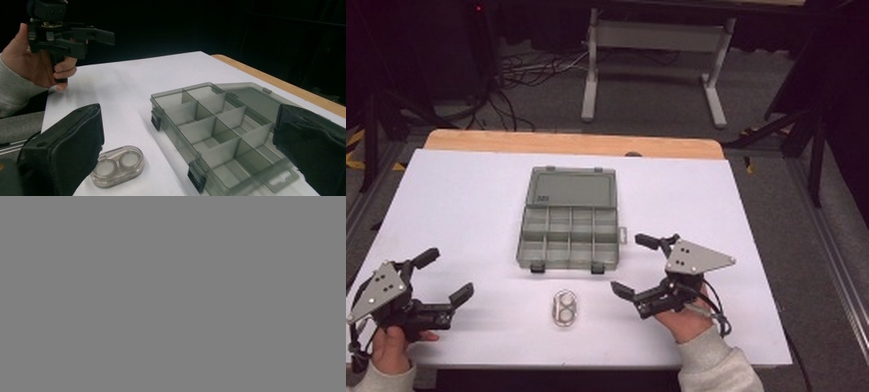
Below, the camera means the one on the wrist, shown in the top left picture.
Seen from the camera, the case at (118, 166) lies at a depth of 211 millimetres.
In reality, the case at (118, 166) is 41 millimetres wide.
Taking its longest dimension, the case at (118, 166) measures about 63 millimetres.
